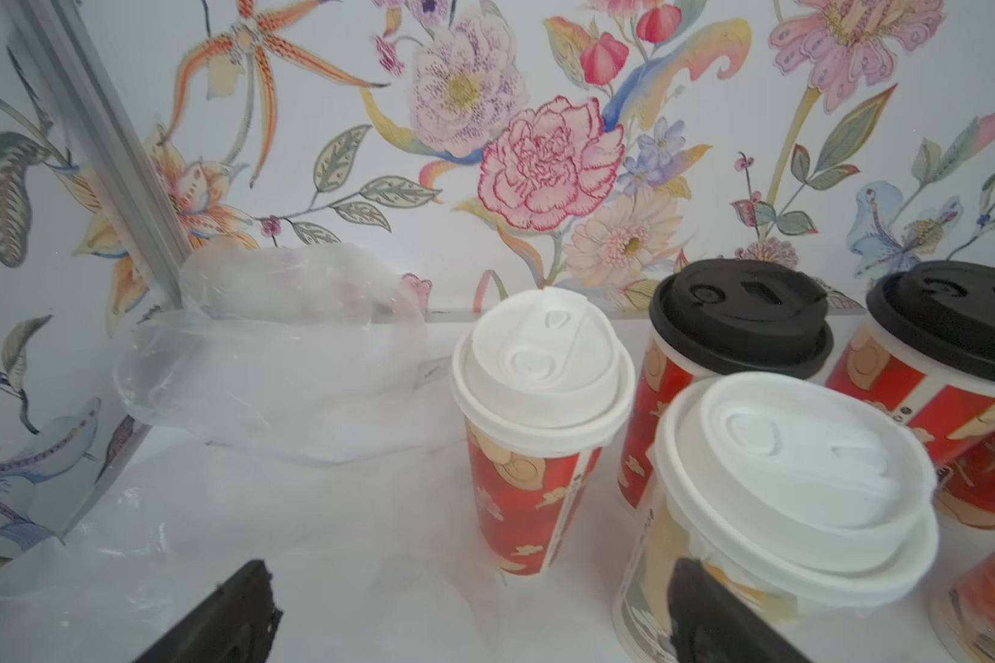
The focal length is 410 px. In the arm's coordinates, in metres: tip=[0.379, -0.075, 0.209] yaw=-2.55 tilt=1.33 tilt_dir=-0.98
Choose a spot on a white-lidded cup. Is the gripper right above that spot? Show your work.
White-lidded cup: at (793, 494)
Where the gripper would land: below the image
Offset right in the image ~ 0.105 m
Offset up in the image ~ 0.033 m
Image right, in the arm's axes = (cos(yaw), sin(yaw)) = (cos(-2.55), sin(-2.55)) = (-0.830, -0.558)
Image up, in the arm's axes = (-sin(yaw), cos(yaw)) = (0.558, -0.830)
Move = offset right * image right + offset up * image up = 0.105 * (-0.830, -0.558) + 0.033 * (0.558, -0.830) = (-0.069, -0.086) m
Goal = tip + move = (0.379, -0.075) + (-0.069, -0.086) = (0.310, -0.161) m
Length of the move = sqrt((-0.069)**2 + (-0.086)**2) = 0.110 m
Lined up (within 0.02 m)? 0.110 >= 0.02, so no
